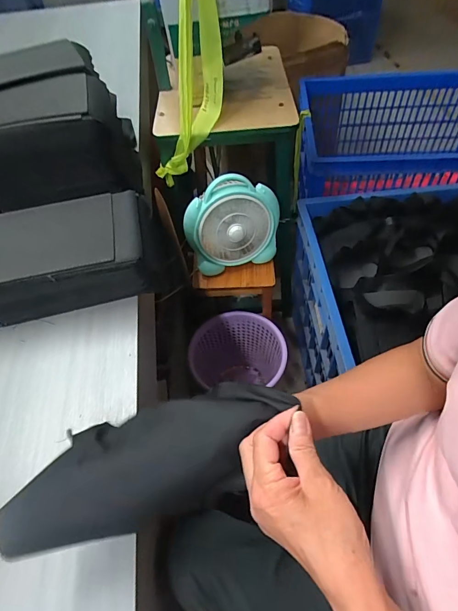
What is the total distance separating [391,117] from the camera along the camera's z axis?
1.57 m

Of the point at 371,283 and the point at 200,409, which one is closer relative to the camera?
the point at 200,409

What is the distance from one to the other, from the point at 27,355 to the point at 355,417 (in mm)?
445

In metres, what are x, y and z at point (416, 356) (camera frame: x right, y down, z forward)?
(0.206, 0.056, 0.393)

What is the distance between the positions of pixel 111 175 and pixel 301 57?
3.970 feet

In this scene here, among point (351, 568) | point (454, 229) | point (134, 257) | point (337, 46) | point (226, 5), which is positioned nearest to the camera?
point (351, 568)

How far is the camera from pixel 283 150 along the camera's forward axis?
1445 mm

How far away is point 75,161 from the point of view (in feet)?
2.06

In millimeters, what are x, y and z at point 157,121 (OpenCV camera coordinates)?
(-167, -431, 866)

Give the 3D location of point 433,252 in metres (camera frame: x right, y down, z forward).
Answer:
(0.497, -0.127, 0.877)

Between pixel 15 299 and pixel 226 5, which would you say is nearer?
pixel 15 299

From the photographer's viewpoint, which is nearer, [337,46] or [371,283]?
[371,283]

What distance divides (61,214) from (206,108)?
1.576 feet

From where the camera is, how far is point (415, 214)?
96.2cm

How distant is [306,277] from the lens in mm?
1117

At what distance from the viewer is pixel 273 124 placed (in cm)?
82.0

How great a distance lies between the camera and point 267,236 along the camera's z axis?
93.8cm

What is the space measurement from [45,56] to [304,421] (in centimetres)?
80.3

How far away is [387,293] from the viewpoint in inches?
33.05

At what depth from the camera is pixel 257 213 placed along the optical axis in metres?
0.89

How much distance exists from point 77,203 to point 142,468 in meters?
0.43

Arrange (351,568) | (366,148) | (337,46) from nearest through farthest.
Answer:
(351,568)
(337,46)
(366,148)

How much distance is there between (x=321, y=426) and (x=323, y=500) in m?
0.12
